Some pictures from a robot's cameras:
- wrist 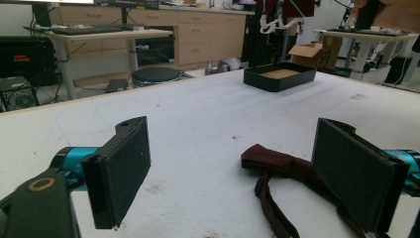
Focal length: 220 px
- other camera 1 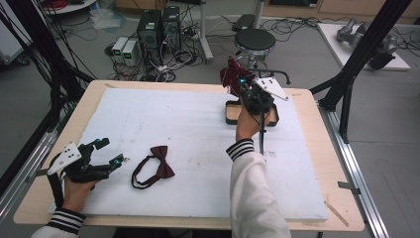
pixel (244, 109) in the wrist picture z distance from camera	0.374 m
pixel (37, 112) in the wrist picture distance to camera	0.326 m
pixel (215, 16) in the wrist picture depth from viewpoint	2.973 m
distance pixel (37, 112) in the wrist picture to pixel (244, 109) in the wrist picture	0.327 m
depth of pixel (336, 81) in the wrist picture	0.568 m
